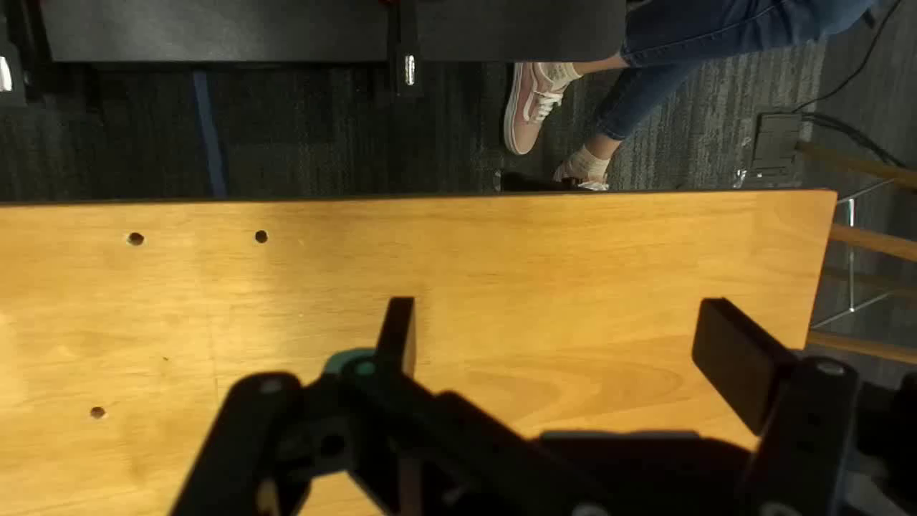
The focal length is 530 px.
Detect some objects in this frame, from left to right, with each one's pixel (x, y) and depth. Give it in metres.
1. pink sneaker: [531, 101]; 1.099 m
2. pink sneaker: [591, 173]; 1.191 m
3. wooden chair: [855, 237]; 1.036 m

